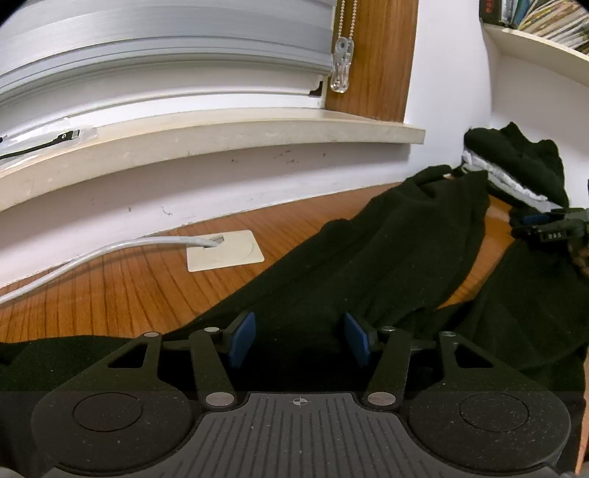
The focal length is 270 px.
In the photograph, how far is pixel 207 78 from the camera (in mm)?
286

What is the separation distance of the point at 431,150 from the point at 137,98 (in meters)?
0.555

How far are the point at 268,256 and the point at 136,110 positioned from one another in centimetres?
24.2

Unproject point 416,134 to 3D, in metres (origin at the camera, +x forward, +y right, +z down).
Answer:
(0.399, 0.186, -0.192)

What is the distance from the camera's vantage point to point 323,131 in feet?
0.923

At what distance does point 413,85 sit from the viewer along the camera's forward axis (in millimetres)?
395

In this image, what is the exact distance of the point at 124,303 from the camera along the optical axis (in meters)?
0.178

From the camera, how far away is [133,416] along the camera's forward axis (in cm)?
4.6

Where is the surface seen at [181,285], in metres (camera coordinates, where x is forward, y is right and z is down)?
(0.204, -0.097, 0.027)

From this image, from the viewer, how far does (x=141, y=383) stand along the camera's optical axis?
59 mm

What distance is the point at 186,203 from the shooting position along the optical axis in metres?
0.267

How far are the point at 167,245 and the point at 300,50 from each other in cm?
31.0

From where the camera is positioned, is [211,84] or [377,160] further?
[377,160]

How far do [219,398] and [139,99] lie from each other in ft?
1.102

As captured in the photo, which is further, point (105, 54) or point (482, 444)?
point (105, 54)

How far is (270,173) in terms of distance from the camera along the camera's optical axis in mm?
316

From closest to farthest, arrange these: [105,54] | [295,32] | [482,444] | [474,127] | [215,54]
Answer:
[482,444] → [105,54] → [215,54] → [295,32] → [474,127]
